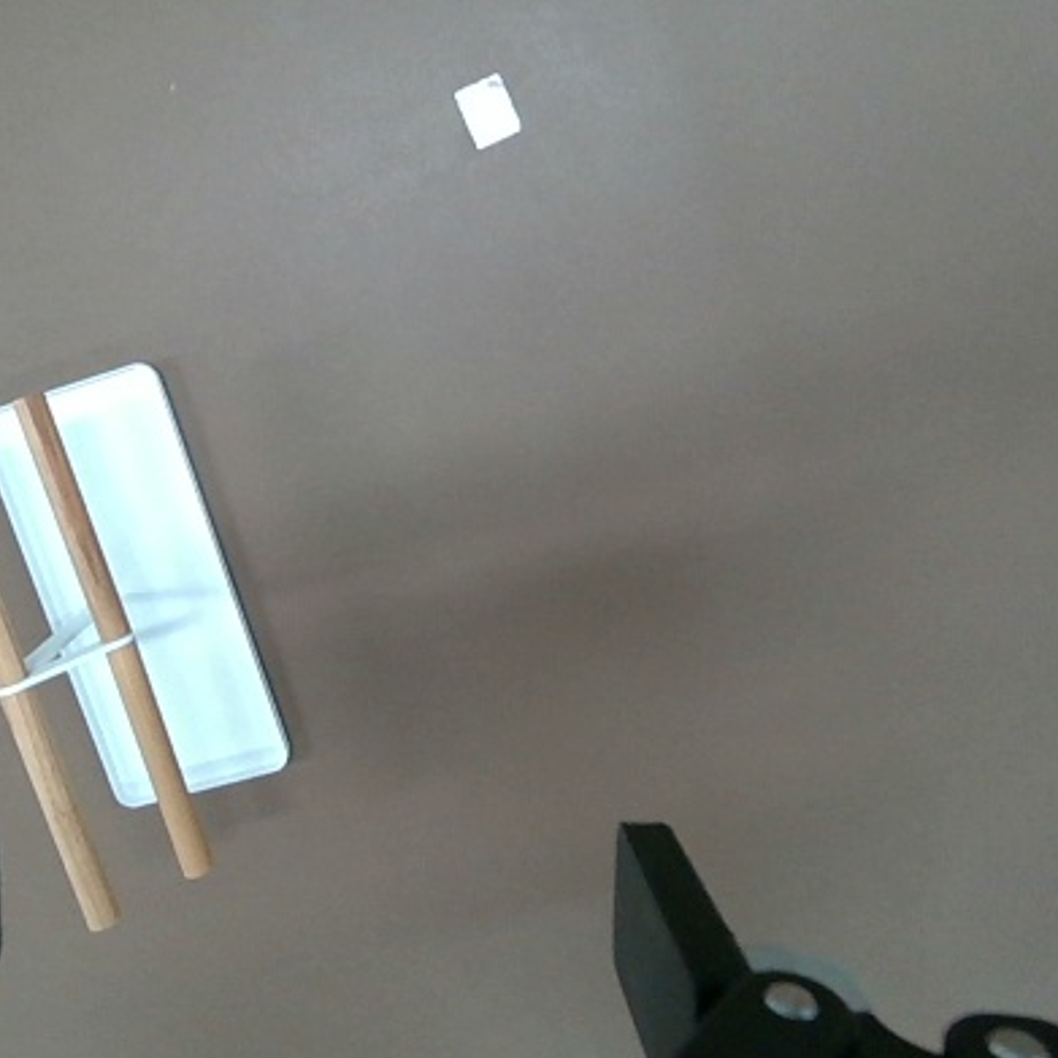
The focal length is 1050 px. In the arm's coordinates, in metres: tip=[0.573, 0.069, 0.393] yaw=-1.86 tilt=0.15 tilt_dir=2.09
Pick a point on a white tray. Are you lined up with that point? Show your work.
White tray: pixel (117, 420)
Where the gripper would land: (435, 417)
Offset right in the picture ≈ -0.169 m
Offset up in the picture ≈ 0.001 m
Picture right, in the arm's axes = (cos(yaw), sin(yaw)) = (cos(-1.86), sin(-1.86)) = (-0.285, -0.958)
Picture up, in the arm's axes = (-sin(yaw), cos(yaw)) = (0.958, -0.285)
Move = offset right * picture right + offset up * picture up = -0.169 * (-0.285, -0.958) + 0.001 * (0.958, -0.285) = (0.049, 0.162) m
New position = tip + move = (0.573, 0.069) + (0.049, 0.162) = (0.622, 0.231) m
Distance to move = sqrt(0.049^2 + 0.162^2) = 0.169 m
Lined up (within 0.02 m)? 0.169 >= 0.02, so no
